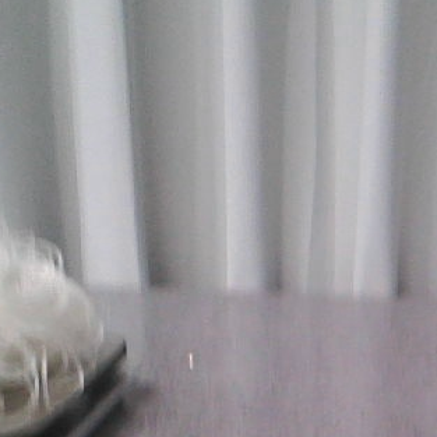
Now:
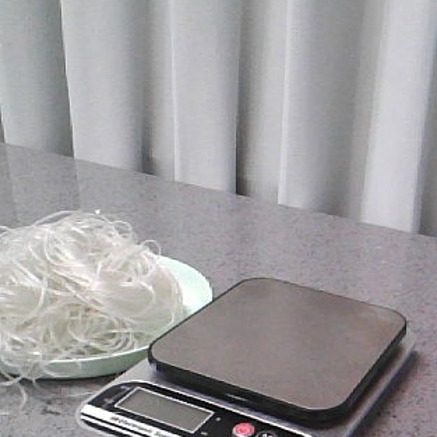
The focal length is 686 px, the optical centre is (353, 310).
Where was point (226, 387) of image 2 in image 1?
out of view
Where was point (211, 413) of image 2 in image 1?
out of view
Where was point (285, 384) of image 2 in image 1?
out of view
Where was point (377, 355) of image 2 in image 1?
[92, 376]
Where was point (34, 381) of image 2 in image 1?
out of view
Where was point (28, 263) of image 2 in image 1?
out of view
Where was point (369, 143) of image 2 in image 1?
[80, 206]
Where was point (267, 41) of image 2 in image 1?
out of view
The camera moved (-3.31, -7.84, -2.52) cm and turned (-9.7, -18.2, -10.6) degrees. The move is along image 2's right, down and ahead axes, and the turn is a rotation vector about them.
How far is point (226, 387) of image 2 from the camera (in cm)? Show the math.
Match in image 1: out of view, so can't triangulate
Estimated depth ≈ 41.4 cm
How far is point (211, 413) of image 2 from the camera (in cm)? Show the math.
Match in image 1: out of view, so can't triangulate
Estimated depth ≈ 40.8 cm
